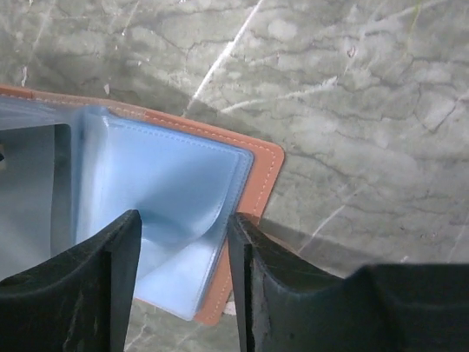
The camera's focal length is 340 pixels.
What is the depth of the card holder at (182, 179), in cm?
15.7
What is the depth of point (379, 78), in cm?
11.8
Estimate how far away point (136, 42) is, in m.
0.14
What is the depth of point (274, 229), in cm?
15.2
